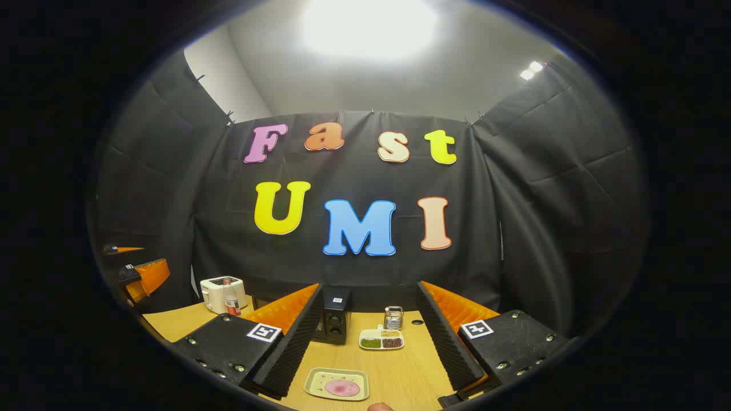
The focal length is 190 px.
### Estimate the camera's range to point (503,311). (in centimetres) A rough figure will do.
64 cm.

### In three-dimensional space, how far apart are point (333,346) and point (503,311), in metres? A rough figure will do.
0.91 m.

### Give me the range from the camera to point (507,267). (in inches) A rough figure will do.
28 in.

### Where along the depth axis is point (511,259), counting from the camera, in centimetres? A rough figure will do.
69 cm.

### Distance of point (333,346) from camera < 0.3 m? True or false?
False.

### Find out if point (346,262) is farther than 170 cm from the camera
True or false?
False.

